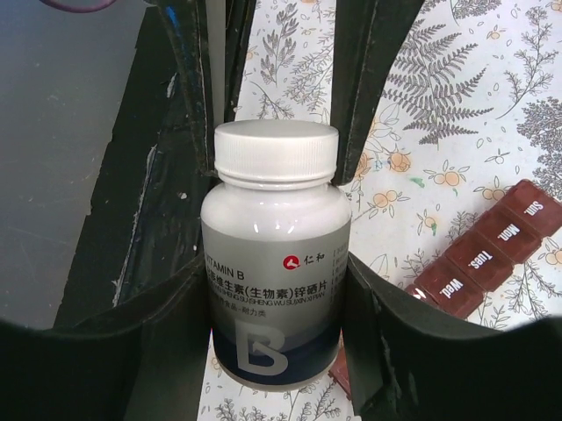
The spot at <274, 407> is it farther from camera than the spot at <351, 103>? -> Yes.
How far away does the spot at <46, 60> sit from the point where this was shot? -> 41.4cm.
distance from camera to the spot at <168, 405>? -> 8.3cm.
How far into the scene is the spot at <264, 302>, counting from the camera? -> 10.4cm.
What's the distance to the spot at <147, 341> from the camera position? -> 7.0cm.
At what distance from the camera does the spot at <448, 303> appear? -> 23.0cm.
